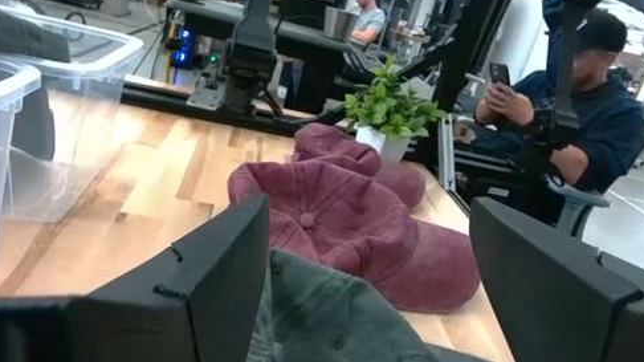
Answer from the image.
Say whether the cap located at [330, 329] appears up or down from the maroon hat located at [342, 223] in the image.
down
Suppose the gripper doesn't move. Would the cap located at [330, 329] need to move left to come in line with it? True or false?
false
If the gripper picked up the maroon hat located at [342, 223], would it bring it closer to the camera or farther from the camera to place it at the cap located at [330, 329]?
closer
